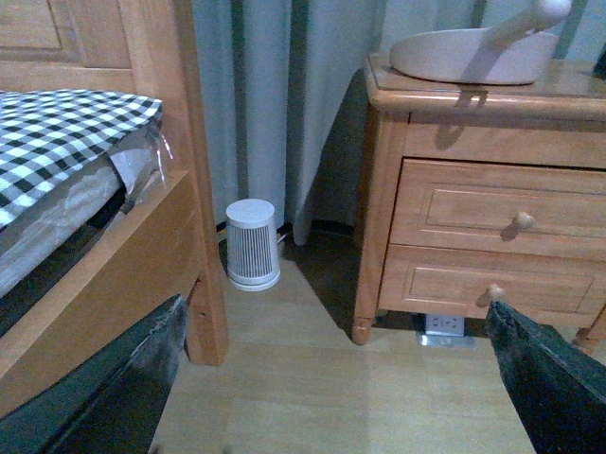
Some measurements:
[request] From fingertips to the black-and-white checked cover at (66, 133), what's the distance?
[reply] About 31.1 cm straight-line.
